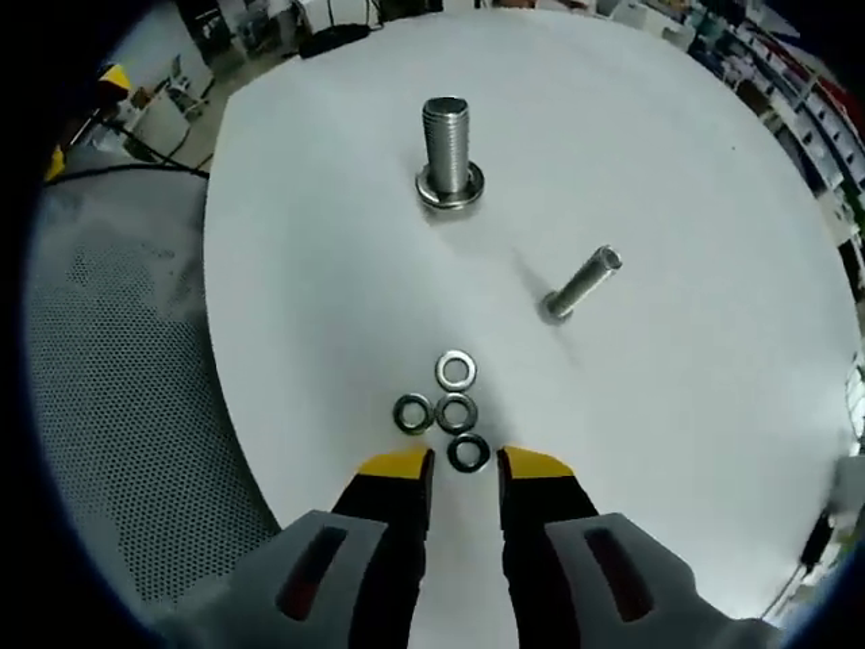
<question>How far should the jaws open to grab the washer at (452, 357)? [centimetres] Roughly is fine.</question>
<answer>Roughly 2 centimetres.</answer>
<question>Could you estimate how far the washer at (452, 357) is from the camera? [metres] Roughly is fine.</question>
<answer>Approximately 0.13 metres.</answer>
